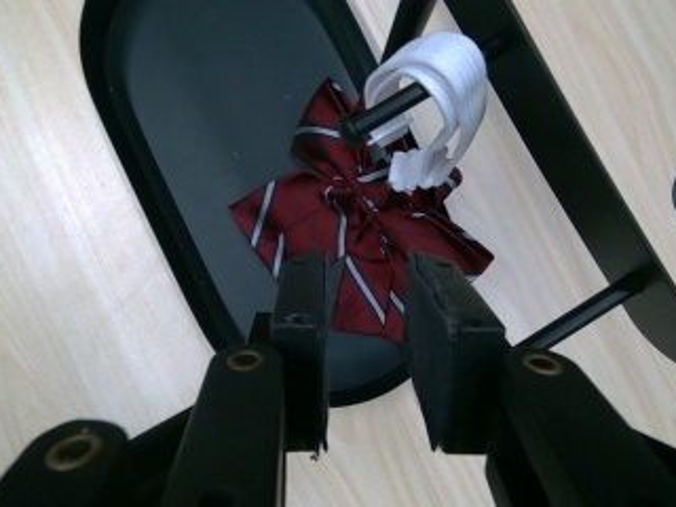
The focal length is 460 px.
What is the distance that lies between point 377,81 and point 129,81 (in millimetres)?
213

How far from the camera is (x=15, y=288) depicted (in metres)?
0.274

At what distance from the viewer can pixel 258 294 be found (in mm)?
284

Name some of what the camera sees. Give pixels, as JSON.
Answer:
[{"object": "white plastic hook", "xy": [434, 100]}]

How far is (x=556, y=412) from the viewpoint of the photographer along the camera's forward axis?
2.27 inches

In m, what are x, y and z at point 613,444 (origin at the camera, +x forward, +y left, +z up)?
(0.053, -0.031, -0.022)

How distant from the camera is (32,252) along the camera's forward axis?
276 millimetres

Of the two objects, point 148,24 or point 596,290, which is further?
point 596,290

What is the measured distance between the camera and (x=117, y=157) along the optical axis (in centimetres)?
28.2

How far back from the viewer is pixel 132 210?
11.10 inches

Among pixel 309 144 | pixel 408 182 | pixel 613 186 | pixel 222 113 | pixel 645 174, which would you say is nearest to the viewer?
pixel 613 186

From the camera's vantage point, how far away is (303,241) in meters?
0.283

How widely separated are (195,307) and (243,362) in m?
0.222

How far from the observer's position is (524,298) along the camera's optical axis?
300 mm

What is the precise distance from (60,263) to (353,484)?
0.231 meters

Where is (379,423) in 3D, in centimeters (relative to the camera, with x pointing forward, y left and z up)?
(29.2, -2.6, -10.8)

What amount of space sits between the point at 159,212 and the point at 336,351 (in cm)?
14.0

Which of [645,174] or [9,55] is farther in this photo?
[645,174]
